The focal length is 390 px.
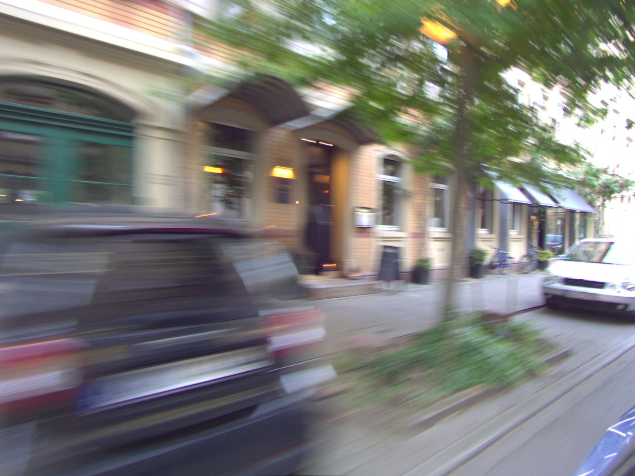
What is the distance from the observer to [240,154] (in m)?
7.17

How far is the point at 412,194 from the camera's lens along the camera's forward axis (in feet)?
33.4

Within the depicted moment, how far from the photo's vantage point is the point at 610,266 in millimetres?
7277

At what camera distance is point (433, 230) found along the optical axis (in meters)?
11.3

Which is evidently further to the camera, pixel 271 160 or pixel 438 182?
pixel 438 182

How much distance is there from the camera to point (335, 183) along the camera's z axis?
9010 millimetres

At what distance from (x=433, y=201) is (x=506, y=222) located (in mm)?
2968

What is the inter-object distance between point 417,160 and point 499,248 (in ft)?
24.5

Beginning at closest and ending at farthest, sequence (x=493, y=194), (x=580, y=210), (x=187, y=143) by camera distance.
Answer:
(x=187, y=143) < (x=493, y=194) < (x=580, y=210)

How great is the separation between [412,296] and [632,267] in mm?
3802

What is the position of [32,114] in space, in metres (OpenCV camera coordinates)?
(-3.76, -1.58, 5.06)

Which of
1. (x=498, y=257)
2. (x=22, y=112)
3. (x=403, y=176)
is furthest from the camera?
(x=498, y=257)

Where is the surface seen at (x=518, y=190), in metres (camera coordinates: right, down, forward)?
(6.27, -1.45, 12.51)

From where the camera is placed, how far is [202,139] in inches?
282

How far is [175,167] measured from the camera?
6131 millimetres

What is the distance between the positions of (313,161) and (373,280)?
2771 millimetres

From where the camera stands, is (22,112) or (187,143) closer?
(22,112)

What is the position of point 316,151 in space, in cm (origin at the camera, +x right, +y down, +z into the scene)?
(-1, -186, 879)

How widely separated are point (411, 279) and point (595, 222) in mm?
14575

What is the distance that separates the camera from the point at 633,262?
7.49m

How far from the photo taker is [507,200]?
43.9 feet

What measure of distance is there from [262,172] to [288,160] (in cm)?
65
